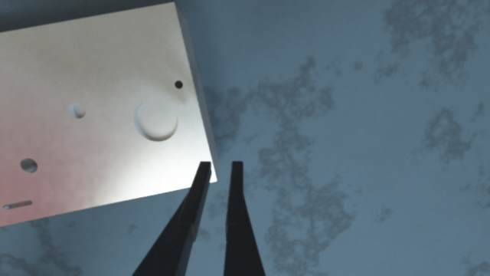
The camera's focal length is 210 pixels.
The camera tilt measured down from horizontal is 75 deg.
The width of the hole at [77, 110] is 11 mm.
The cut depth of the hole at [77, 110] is 5 mm.
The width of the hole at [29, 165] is 12 mm.
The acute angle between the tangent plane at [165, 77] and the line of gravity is 90 deg.
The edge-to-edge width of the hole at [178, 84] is 6 mm.
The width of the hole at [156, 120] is 33 mm.
